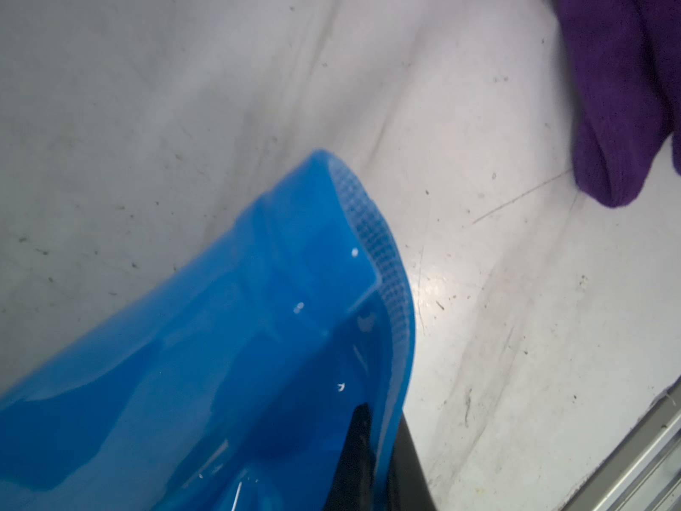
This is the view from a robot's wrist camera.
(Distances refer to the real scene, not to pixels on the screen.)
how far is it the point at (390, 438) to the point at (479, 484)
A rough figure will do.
About 5 in
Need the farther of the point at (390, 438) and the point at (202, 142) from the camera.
The point at (202, 142)
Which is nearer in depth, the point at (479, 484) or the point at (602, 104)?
The point at (602, 104)
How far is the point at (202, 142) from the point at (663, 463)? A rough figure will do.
About 12 in
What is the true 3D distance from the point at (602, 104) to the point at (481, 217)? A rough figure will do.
About 2 in
